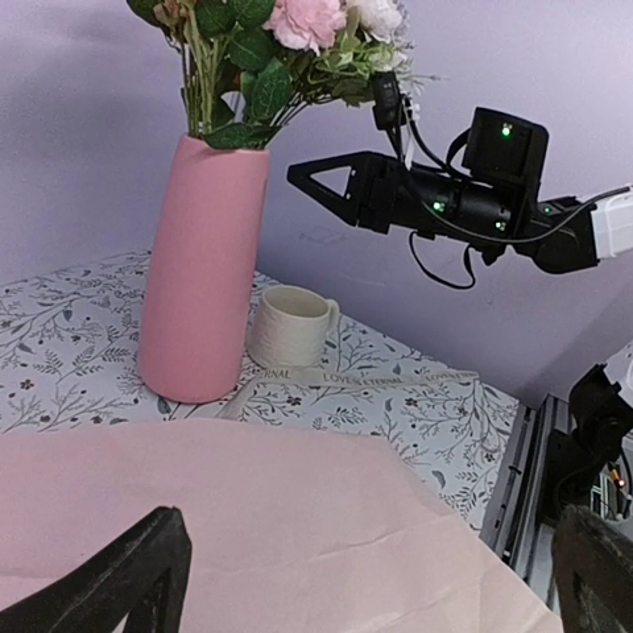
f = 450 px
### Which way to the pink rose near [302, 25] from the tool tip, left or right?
Left.

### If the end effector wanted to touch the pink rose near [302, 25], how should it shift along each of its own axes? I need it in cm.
5.2 centimeters to the left, 15.6 centimeters up, 28.7 centimeters forward.

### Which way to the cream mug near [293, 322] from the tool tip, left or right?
Left.

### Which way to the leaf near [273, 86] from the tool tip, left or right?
Left.

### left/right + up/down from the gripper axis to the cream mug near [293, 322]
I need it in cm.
9.4 centimeters to the left, 15.4 centimeters down.

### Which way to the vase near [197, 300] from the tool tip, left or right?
Left.

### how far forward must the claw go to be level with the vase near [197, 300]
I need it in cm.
30.5 centimeters.

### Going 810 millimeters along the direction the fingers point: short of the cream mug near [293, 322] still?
No.

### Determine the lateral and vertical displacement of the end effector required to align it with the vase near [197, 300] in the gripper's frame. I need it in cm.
16.4 centimeters to the left, 7.7 centimeters down.

